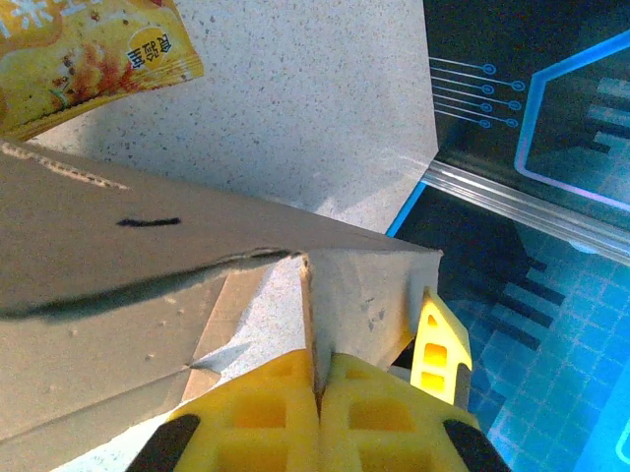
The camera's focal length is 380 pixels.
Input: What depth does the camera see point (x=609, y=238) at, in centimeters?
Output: 61.6 centimeters.
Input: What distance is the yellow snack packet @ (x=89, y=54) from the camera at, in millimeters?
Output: 192 millimeters.
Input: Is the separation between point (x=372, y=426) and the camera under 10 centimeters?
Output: Yes.
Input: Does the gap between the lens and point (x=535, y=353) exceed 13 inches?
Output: Yes.
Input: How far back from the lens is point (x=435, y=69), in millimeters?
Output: 551 millimeters.
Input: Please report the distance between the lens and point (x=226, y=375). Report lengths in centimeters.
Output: 47.0 centimeters.
